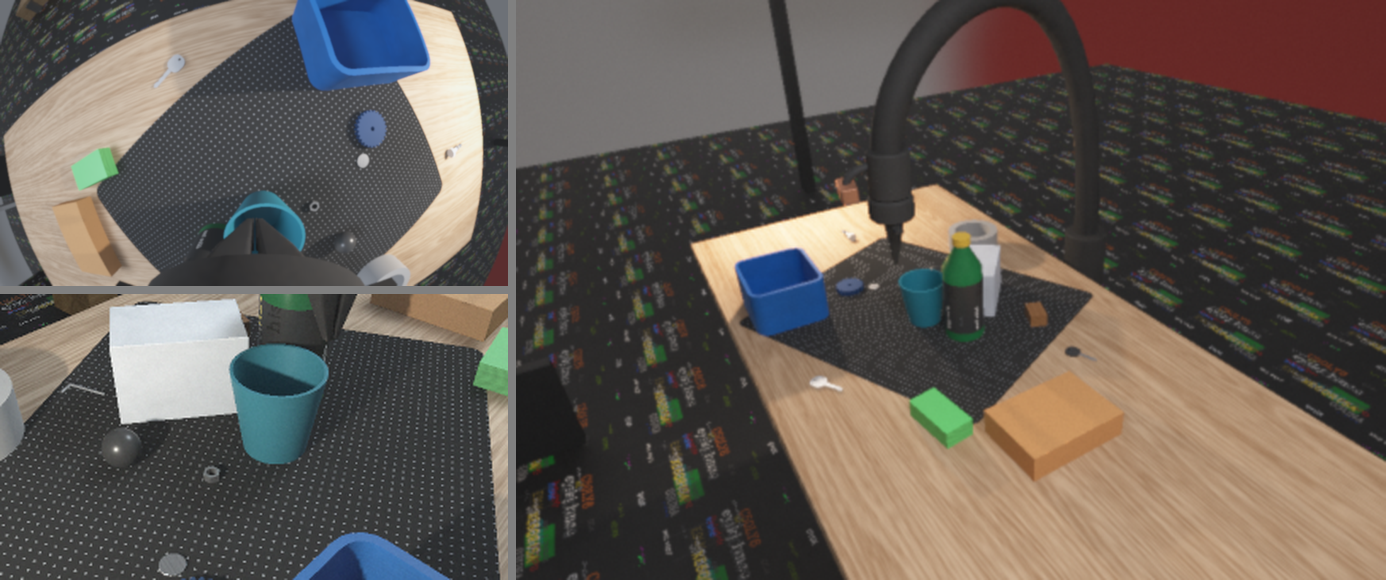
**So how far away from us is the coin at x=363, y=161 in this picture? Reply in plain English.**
The camera depth at the coin at x=363, y=161 is 24.9 cm.

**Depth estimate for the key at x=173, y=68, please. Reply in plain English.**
In camera coordinates, the key at x=173, y=68 has a depth of 24.2 cm.

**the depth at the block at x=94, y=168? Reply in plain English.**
The picture puts the block at x=94, y=168 at a depth of 22.7 cm.

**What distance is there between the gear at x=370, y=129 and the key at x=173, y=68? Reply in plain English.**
As the crow flies, the gear at x=370, y=129 to the key at x=173, y=68 is 28.8 cm.

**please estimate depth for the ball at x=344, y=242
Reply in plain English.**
From the viewpoint of this photo, the ball at x=344, y=242 is 22.8 cm away.

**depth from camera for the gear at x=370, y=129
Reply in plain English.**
Relative to the camera, the gear at x=370, y=129 sits at a depth of 23.8 cm.

